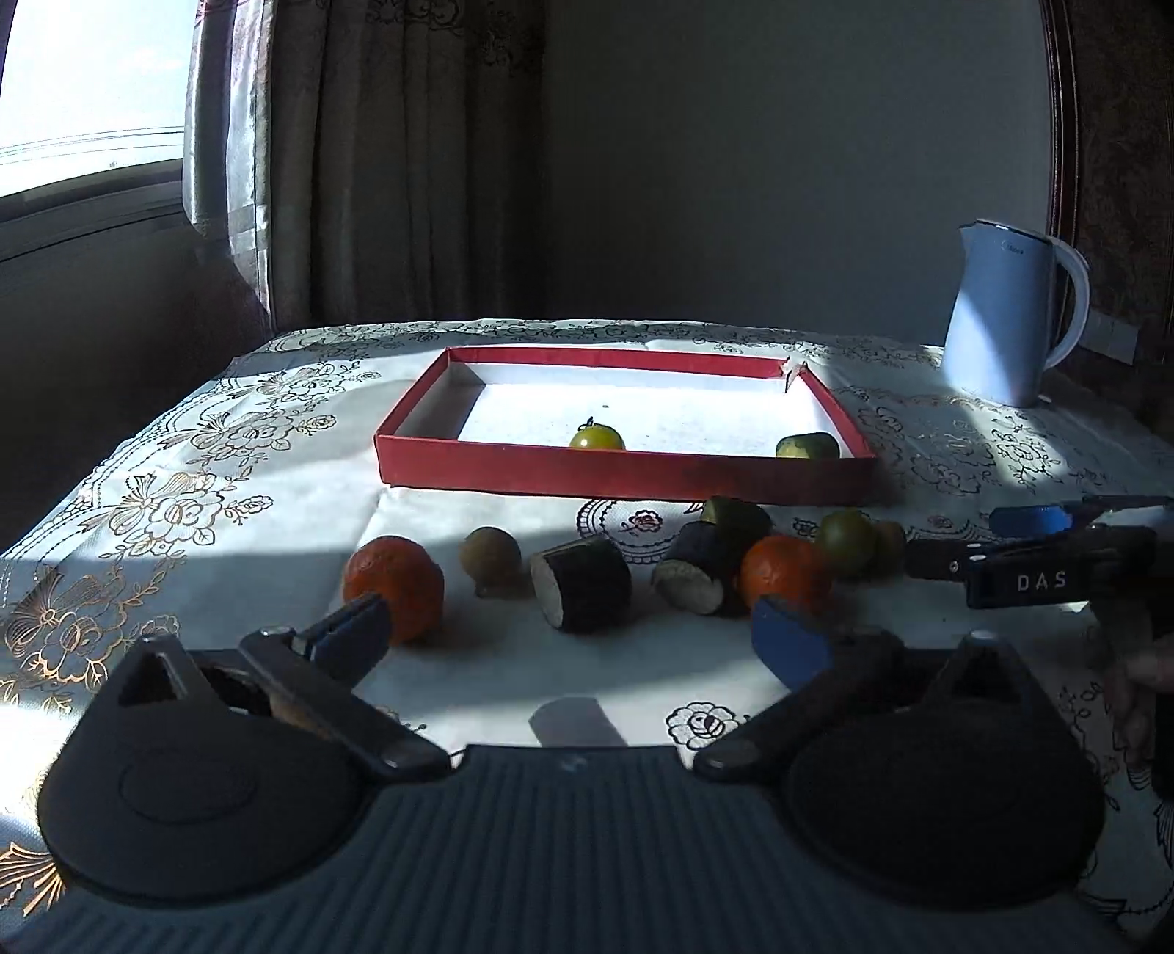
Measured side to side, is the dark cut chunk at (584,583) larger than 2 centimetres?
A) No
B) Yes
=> B
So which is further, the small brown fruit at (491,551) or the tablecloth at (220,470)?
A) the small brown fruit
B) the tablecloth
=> B
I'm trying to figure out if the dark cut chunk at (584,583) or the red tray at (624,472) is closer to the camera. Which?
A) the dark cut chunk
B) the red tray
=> A
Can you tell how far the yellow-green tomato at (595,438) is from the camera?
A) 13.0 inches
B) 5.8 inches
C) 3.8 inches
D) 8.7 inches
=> A
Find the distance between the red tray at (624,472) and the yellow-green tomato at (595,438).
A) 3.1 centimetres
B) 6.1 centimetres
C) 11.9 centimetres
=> A
